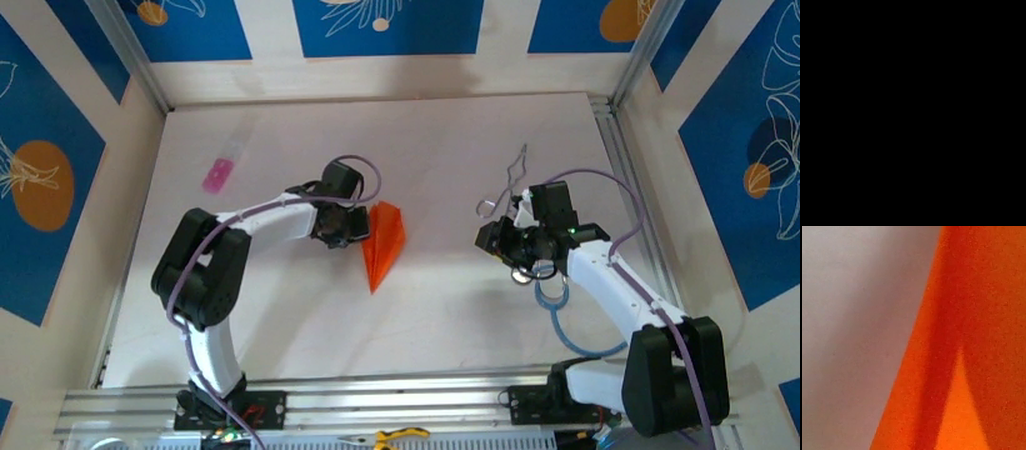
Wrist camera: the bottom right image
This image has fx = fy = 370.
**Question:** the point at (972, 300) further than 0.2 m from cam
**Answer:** no

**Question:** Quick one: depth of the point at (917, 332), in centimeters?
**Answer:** Around 11.8 cm.

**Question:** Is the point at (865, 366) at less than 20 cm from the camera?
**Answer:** yes

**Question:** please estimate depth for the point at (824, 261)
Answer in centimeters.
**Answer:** 10.3 cm or so.

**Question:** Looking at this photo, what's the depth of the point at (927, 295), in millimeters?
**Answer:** Maybe 118 mm.

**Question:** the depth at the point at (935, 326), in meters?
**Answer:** Roughly 0.117 m from the viewpoint.

